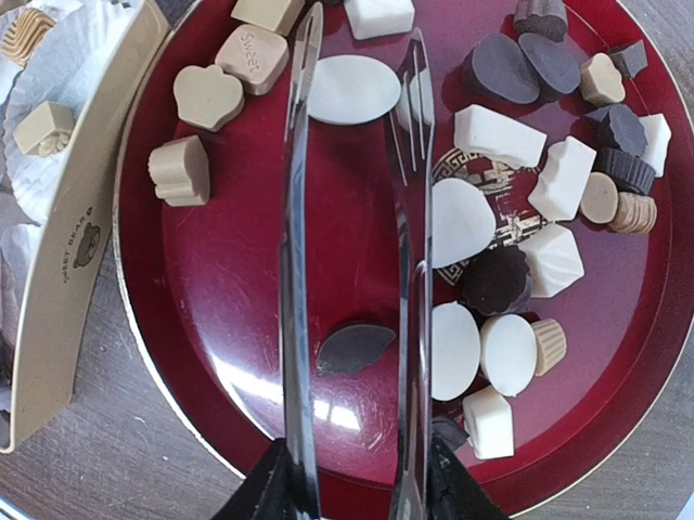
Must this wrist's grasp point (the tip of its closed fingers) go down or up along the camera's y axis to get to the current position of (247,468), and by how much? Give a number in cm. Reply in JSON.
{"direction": "down", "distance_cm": 3.0}

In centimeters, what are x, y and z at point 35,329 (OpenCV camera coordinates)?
(-11.3, 2.6, 9.5)

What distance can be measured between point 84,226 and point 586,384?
9.99 inches

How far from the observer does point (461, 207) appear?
13.1 centimetres

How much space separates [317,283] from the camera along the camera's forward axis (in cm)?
14.7

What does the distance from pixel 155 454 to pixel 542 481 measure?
0.661 feet

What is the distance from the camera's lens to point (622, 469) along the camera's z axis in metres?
0.188

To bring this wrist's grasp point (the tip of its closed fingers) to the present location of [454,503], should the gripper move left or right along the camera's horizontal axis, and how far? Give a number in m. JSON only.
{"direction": "right", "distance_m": 0.019}

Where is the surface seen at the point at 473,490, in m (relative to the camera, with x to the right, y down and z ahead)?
(0.025, 0.048, 0.063)

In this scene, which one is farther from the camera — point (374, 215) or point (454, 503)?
point (374, 215)

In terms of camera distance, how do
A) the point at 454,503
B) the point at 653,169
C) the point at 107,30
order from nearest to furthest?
the point at 454,503
the point at 107,30
the point at 653,169

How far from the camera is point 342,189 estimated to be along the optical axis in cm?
14.5

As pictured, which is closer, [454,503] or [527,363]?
[454,503]

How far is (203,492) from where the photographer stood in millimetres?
149

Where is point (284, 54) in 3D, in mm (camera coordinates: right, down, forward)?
(-27, -80, 129)

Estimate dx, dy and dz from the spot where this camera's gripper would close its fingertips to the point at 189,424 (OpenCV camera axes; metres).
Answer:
(-0.063, 0.008, 0.027)

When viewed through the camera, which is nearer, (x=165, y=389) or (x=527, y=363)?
(x=165, y=389)

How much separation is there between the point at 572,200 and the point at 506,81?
5.7cm

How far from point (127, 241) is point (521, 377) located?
16.8 cm

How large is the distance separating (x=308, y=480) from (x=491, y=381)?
9.8 centimetres

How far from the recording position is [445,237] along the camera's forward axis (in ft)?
0.433

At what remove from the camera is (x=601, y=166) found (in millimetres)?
148

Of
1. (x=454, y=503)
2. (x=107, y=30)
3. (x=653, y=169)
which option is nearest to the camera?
(x=454, y=503)

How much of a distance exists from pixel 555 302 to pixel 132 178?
7.64 inches

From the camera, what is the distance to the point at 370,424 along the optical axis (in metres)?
0.155

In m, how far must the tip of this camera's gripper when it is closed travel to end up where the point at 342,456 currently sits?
0.073

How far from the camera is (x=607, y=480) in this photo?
7.35 inches
